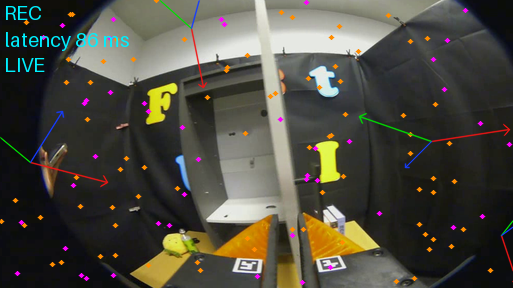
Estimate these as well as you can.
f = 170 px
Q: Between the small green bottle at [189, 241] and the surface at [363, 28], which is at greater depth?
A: The surface at [363, 28]
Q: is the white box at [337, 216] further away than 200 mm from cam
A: Yes
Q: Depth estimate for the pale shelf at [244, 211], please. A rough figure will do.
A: 634 mm
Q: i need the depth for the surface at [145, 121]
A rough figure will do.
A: 996 mm
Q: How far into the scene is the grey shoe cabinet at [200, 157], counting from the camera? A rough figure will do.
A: 674 mm
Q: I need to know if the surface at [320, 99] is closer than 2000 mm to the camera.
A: Yes
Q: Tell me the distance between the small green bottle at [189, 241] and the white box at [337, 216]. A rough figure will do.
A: 710 mm
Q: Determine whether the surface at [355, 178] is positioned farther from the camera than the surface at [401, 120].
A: Yes
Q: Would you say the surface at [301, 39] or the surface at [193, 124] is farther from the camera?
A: The surface at [301, 39]
